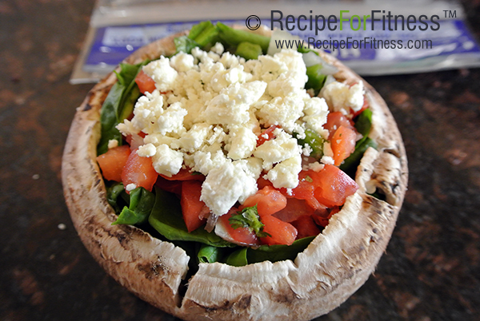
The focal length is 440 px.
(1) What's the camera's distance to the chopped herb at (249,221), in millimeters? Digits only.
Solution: 120
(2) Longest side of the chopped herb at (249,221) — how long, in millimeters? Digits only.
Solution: 12
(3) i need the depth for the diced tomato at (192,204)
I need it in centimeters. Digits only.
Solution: 12
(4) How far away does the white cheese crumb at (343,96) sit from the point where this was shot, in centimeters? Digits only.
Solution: 14
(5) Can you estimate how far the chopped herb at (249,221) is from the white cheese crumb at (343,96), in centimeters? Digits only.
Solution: 5
